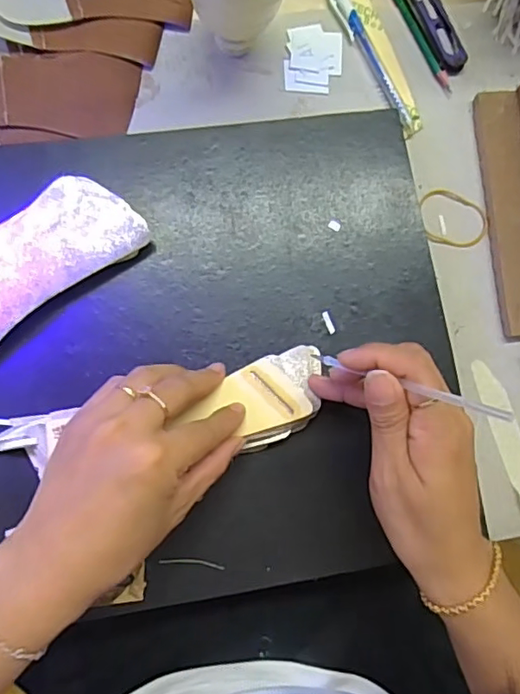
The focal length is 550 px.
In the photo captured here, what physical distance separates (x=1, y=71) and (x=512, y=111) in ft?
1.197

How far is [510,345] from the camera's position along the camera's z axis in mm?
397

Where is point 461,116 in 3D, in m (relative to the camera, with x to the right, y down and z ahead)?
(0.153, -0.174, 0.411)

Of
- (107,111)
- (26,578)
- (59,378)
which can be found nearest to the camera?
(26,578)

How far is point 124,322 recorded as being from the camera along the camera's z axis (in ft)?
1.174

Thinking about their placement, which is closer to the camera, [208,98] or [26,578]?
[26,578]

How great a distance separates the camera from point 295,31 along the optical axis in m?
0.408

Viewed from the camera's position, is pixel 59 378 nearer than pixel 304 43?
Yes

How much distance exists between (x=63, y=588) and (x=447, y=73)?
16.46 inches

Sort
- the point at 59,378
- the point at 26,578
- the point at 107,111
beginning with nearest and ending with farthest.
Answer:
the point at 26,578 → the point at 59,378 → the point at 107,111

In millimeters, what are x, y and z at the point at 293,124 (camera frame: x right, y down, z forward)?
(23, -154, 378)

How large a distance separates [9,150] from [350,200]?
232 mm

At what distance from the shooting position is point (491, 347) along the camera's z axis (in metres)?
0.396

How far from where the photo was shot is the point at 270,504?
35.3 centimetres

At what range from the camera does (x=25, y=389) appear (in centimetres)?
34.9

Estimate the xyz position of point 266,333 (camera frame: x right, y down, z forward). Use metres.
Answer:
(0.004, -0.009, 0.364)

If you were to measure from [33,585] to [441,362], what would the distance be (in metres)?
0.273

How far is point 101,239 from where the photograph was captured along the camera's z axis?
0.345 meters

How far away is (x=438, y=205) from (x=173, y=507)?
284mm

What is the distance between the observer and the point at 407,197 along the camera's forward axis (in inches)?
14.93

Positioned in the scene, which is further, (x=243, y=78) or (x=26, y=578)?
(x=243, y=78)

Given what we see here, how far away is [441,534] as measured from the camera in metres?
0.276

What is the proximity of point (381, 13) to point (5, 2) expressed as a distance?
0.881 ft
